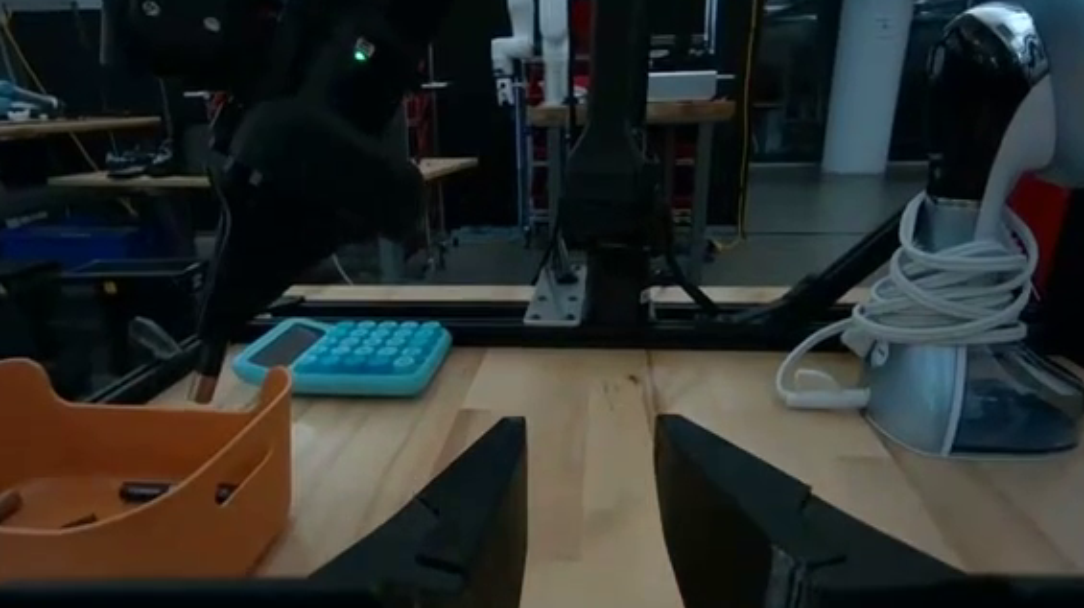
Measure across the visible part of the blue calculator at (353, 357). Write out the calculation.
Real size ≈ 16.1 cm
Edge pixels: (238, 356), (444, 359)
Size in pixels = √((444 - 238)² + (359 - 356)²) = 206 px
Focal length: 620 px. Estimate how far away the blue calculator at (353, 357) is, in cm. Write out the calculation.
Distance = focal length × real size / size in pixels = 620 × 16.1 / 206 = 48.5 cm
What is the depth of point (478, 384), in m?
0.48
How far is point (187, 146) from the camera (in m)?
2.61
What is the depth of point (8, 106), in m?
3.01
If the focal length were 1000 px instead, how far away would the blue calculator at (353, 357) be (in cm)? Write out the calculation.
Distance = focal length × real size / size in pixels = 1000 × 16.1 / 206 = 78.2 cm
